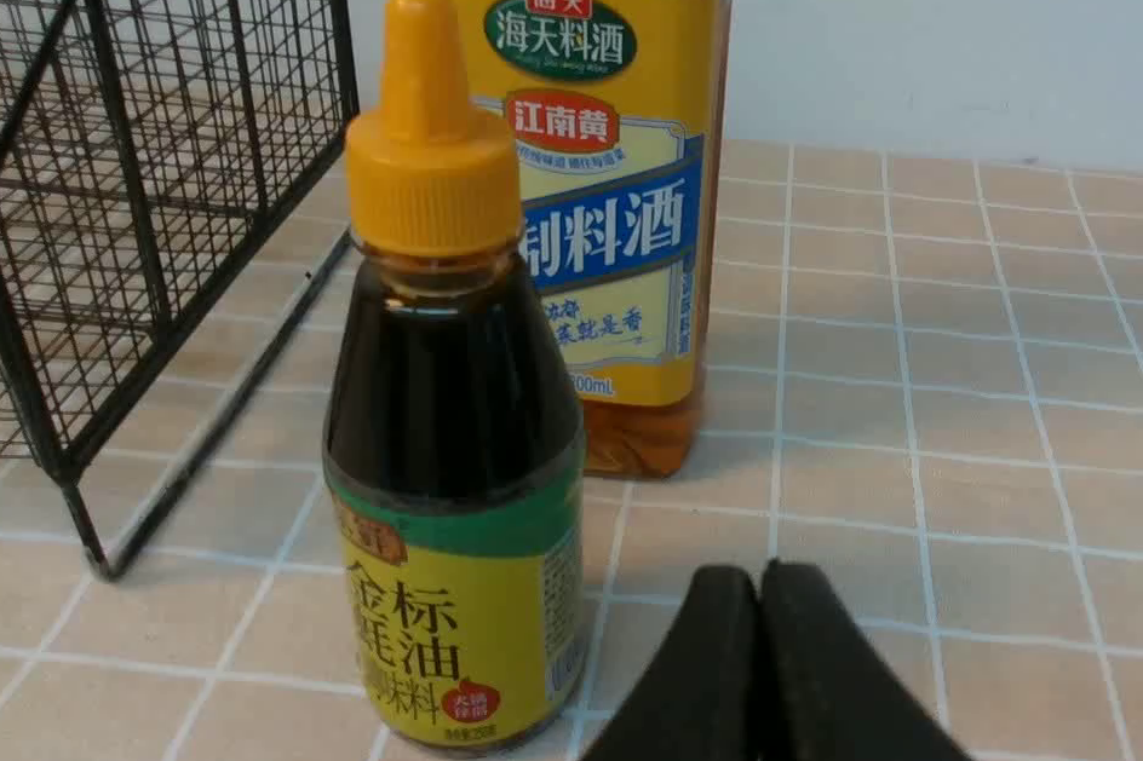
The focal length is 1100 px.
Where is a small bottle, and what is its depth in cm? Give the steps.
Pixel: (459, 453)
Edge pixels: (336, 369), (566, 365)
Size in the image = √((566 − 336)² + (369 − 365)²) = 230 px
Physical size ≈ 4.6 cm
Depth = focal length × physical size / size in the image = 1100 × 4.6 / 230 = 22.0 cm
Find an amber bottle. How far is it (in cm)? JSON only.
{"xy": [603, 184], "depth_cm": 30.1}
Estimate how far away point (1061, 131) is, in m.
0.584
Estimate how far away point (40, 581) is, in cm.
31.7
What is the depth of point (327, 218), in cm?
49.6
